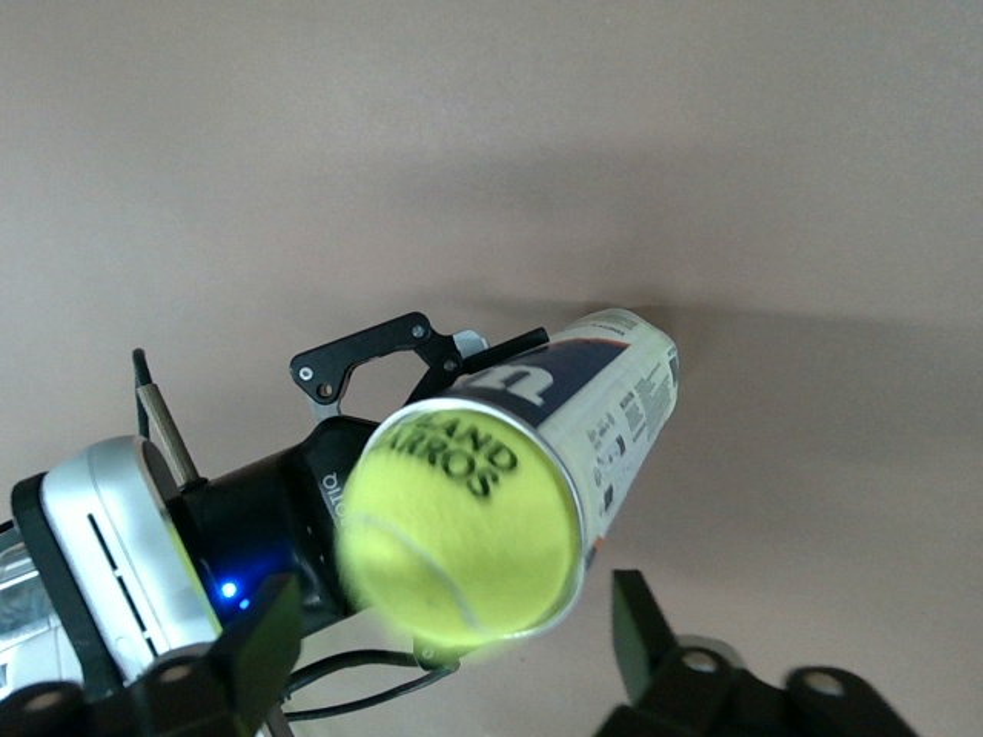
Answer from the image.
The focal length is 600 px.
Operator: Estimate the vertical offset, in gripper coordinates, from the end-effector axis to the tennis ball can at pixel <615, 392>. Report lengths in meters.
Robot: up by 0.048 m
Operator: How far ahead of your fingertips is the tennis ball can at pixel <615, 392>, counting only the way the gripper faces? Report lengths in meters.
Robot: 0.043 m
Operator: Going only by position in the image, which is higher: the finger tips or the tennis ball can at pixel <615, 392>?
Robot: the tennis ball can at pixel <615, 392>
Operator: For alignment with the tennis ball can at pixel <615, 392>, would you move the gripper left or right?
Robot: right
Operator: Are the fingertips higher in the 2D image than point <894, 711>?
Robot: yes
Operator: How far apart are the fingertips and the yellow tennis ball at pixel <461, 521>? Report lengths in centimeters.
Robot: 3.2 cm
